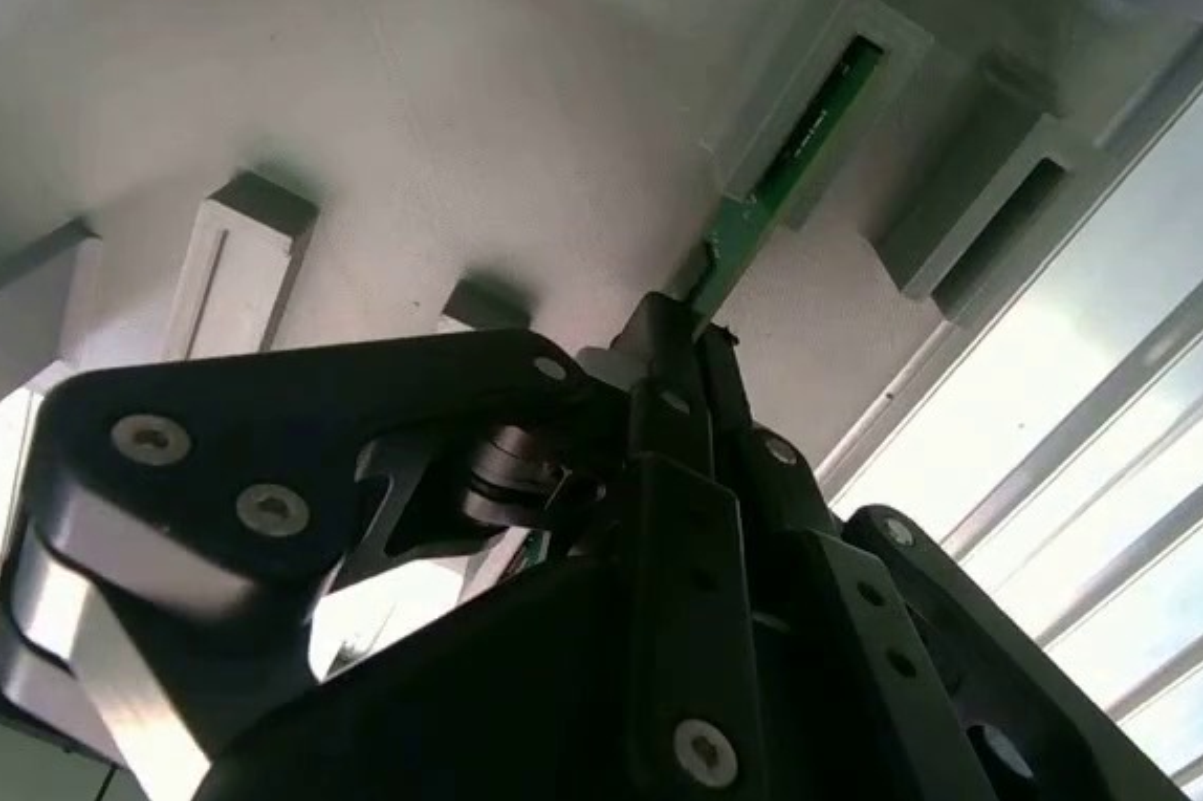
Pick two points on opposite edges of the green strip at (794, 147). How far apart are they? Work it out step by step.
True size ≈ 5.8 cm
Edges: (686, 301), (869, 43)
Apparent size = √((869 - 686)² + (301 - 43)²) = 316 px
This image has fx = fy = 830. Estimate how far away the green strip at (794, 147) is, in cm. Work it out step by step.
Distance from the camera = focal length × true size / apparent size = 830 × 5.8 / 316 = 15.2 cm
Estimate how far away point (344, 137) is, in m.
0.15
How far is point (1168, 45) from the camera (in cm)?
14.1
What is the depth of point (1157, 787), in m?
0.09
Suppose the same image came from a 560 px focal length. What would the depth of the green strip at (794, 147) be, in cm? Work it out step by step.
Distance from the camera = focal length × true size / apparent size = 560 × 5.8 / 316 = 10.3 cm
